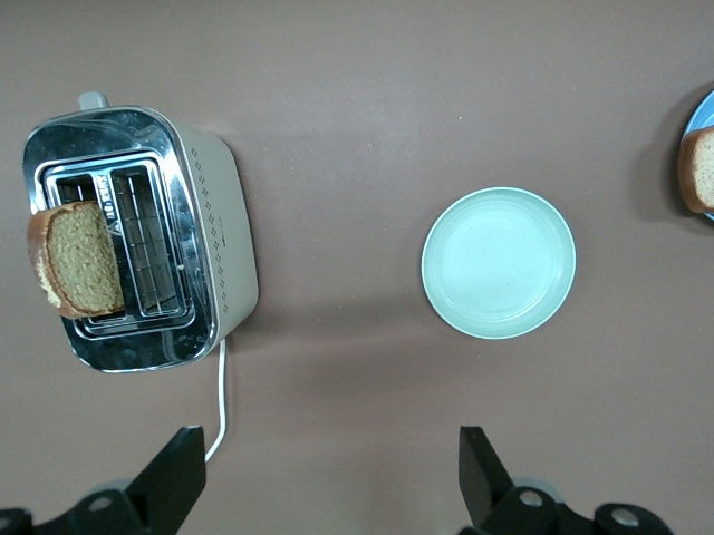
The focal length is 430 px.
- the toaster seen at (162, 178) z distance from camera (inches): 15.4
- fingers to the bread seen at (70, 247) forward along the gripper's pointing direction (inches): 8.7
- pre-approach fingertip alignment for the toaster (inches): 6.7 to the left; 5.0 up
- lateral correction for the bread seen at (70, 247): left
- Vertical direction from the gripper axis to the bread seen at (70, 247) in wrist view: up
